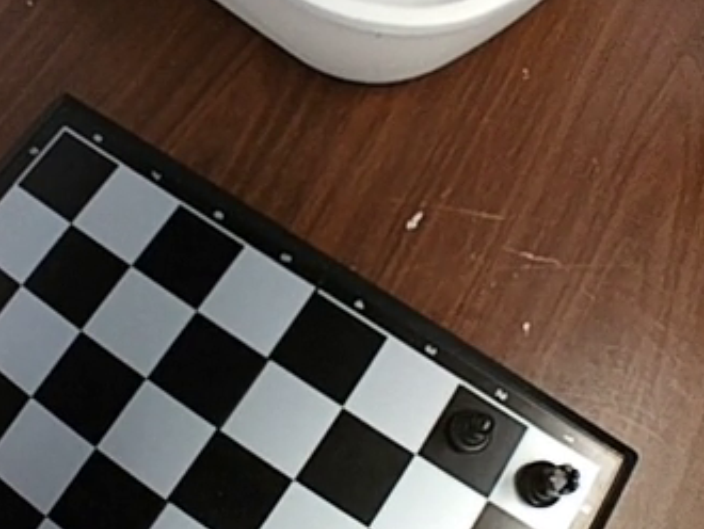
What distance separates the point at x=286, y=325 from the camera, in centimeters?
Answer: 26.2 centimeters
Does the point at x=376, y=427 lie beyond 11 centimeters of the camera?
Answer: yes
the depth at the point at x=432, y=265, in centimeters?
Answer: 29.4 centimeters
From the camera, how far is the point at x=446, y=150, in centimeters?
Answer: 31.5 centimeters
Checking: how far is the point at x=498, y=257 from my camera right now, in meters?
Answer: 0.299 meters
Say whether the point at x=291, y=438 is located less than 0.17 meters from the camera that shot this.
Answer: no
